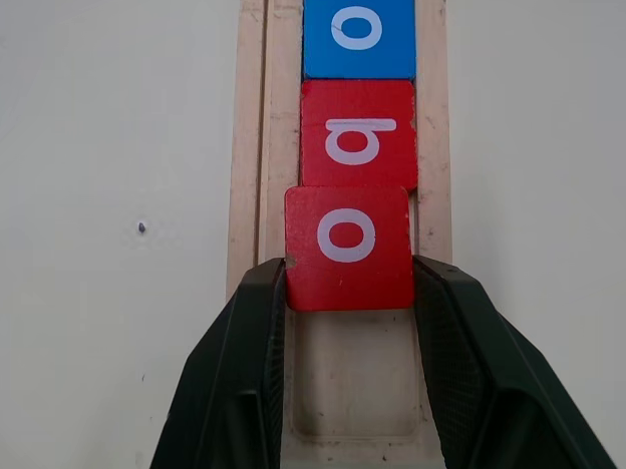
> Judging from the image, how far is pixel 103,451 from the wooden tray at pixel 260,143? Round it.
Roughly 10 centimetres in a straight line.
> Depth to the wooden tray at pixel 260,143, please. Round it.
About 11 centimetres from the camera.
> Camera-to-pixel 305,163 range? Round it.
Pixel 305,163 sits about 10 centimetres away.
